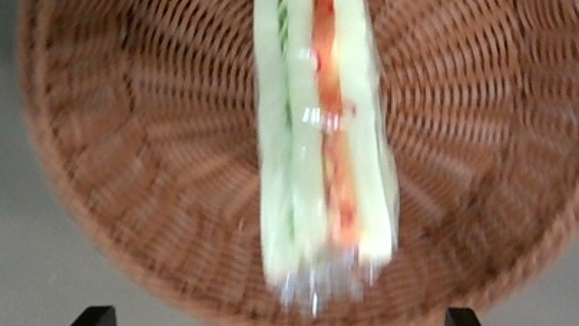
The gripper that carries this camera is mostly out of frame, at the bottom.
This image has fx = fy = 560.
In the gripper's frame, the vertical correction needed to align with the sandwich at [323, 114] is 51 millimeters up.
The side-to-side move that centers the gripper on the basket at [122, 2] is 93 millimeters to the left.
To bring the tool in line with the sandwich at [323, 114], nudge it right.
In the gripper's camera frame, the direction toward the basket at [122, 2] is up.
